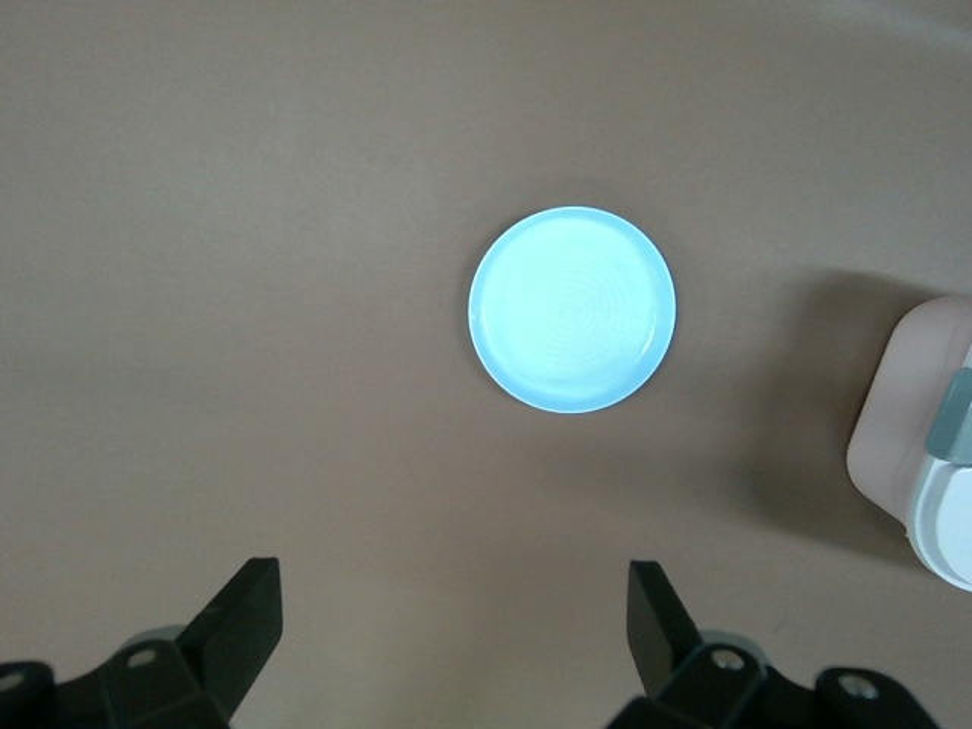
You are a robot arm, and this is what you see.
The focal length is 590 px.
Question: What left/right and up/down correction puts the blue plate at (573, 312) dead ahead of the jaws in m? Use signs: + is left and up.
Answer: -0.085, +0.083

Question: Forward gap along the gripper's pointing direction between gripper tips and the blue plate in m?
Answer: 0.388

